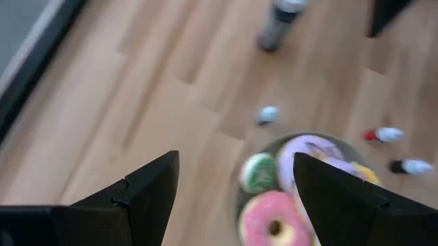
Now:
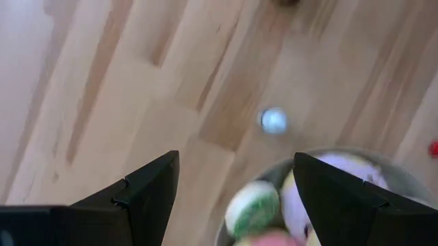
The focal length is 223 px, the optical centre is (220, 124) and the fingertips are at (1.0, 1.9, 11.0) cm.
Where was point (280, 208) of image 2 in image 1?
[276, 172]
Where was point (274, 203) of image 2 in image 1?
[273, 167]
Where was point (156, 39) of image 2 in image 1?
[190, 69]
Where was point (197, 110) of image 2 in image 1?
[217, 112]
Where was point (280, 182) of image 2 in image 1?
[275, 152]
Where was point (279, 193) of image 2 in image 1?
[275, 160]
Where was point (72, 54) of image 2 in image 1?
[132, 77]
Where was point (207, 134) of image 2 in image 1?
[223, 128]
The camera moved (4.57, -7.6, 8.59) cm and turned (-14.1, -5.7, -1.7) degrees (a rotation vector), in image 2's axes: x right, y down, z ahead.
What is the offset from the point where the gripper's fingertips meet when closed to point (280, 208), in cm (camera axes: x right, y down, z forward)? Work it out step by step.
Same point in image 1: (276, 172)
Lens distortion: small
Corrected for the turn = (276, 172) rotated by (14.1, 5.7, 1.7) degrees = (298, 119)
Parallax in y = 119 - 208 = -89 px
Pixels from centre = 119 - 124 = -5 px
Depth = (focal length × move down - pixels from centre × move ahead) / parallax = (223 × (-7.6) - (-5) × 8.59) / (-89) = (-1694.8 - (-42.95)) / (-89) = -1651.85 / (-89) = 18.6 cm
Right of the camera = (x - centre x) × depth / focal length = (280 - 220) × 18.6 / 223 = 5.0 cm
Down from the camera = (y - centre y) × depth / focal length = (208 - 124) × 18.6 / 223 = 7.0 cm
Offset = (right, down, depth) - fingertips = (5.0, 7.0, 18.6) - (1.0, 1.9, 11.0) = (4.0, 5.1, 7.6) cm
Between the fingers? no
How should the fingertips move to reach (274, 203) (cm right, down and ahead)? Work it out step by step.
Same point in image 1: (273, 167)
Lens distortion: small
Corrected for the turn = (273, 167) rotated by (14.1, 5.7, 1.7) degrees = (295, 114)
Parallax in y = 114 - 203 = -89 px
Pixels from centre = 114 - 124 = -10 px
Depth = (focal length × move down - pixels from centre × move ahead) / parallax = (223 × (-7.6) - (-10) × 8.59) / (-89) = (-1694.8 - (-85.9)) / (-89) = -1608.9 / (-89) = 18.1 cm
Right of the camera = (x - centre x) × depth / focal length = (274 - 220) × 18.1 / 223 = 4.4 cm
Down from the camera = (y - centre y) × depth / focal length = (203 - 124) × 18.1 / 223 = 6.4 cm
Offset = (right, down, depth) - fingertips = (4.4, 6.4, 18.1) - (1.0, 1.9, 11.0) = (3.4, 4.5, 7.1) cm
Between the fingers? no
